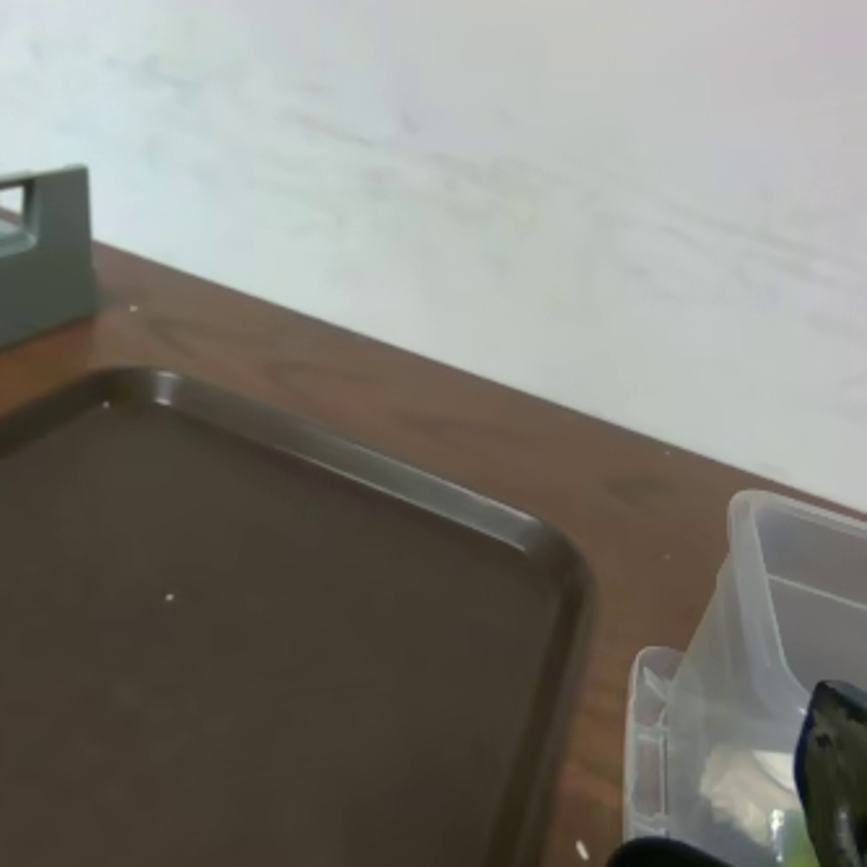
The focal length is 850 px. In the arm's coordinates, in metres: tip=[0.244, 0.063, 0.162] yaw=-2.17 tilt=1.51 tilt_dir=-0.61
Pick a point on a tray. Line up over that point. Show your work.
Tray: pixel (255, 632)
Going straight down, the gripper lands: below the picture
Gap right in the picture ~ -0.021 m
Gap up in the picture ~ 0.203 m
Picture right, in the arm's axes = (cos(yaw), sin(yaw)) = (cos(-2.17), sin(-2.17)) = (-0.564, -0.826)
Picture up, in the arm's axes = (-sin(yaw), cos(yaw)) = (0.826, -0.564)
Move = gap right * picture right + gap up * picture up = -0.021 * (-0.564, -0.826) + 0.203 * (0.826, -0.564) = (0.180, -0.097) m
New position = tip + move = (0.244, 0.063) + (0.180, -0.097) = (0.424, -0.034) m
Distance to move = sqrt(0.180**2 + (-0.097)**2) = 0.204 m
Lined up before moving (within 0.02 m)? 0.204 >= 0.02, so no
